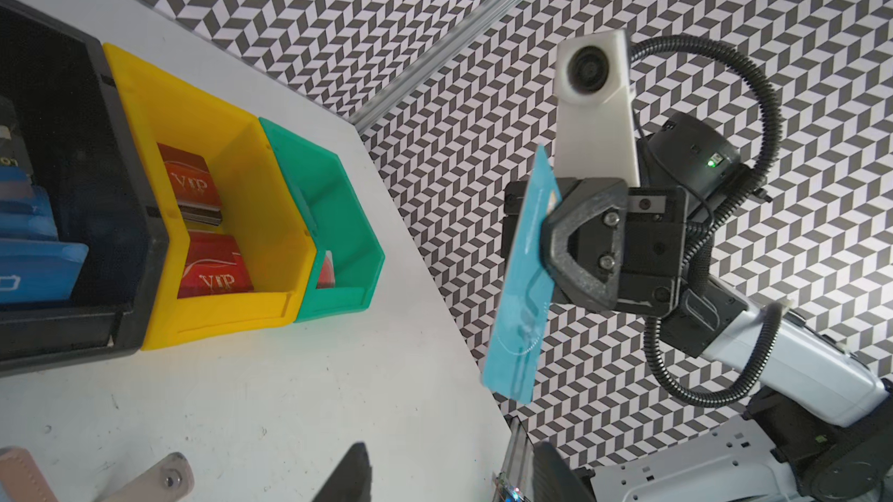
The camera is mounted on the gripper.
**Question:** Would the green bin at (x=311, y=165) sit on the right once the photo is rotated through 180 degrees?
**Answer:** yes

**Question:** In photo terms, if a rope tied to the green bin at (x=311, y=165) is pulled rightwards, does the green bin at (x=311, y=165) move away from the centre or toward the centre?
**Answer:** toward the centre

